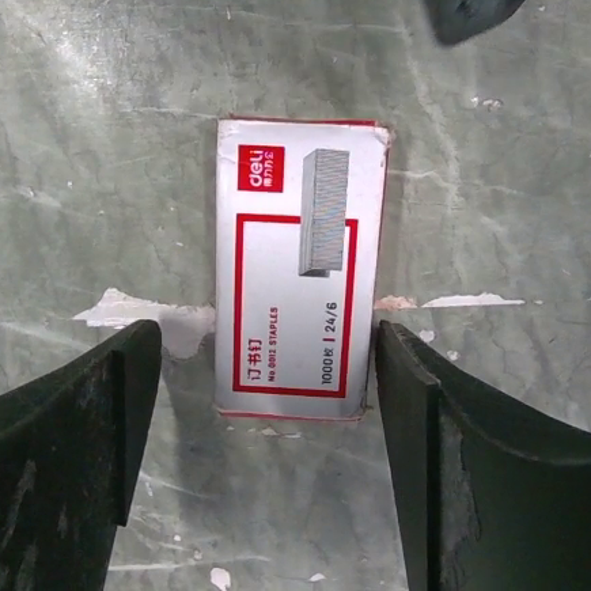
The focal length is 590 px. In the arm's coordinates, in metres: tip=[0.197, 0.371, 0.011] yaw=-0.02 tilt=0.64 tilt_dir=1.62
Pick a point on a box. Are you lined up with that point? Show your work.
Box: at (300, 169)
Going straight down, the gripper lands at: (266, 336)
Gap right in the picture ≈ 0.009 m
Gap up in the picture ≈ 0.042 m
Picture right, in the arm's axes = (cos(yaw), sin(yaw)) = (cos(-0.02), sin(-0.02)) = (1.000, -0.020)
Picture up, in the arm's axes = (-sin(yaw), cos(yaw)) = (0.020, 1.000)
Move = gap right · picture right + gap up · picture up = 0.009 · (1.000, -0.020) + 0.042 · (0.020, 1.000) = (0.010, 0.042) m
Target = tip + move = (0.197, 0.371) + (0.010, 0.042) = (0.207, 0.413) m
Distance to move = √(0.010² + 0.042²) = 0.043 m
Lined up (within 0.02 m)? 0.043 ≥ 0.02, so no
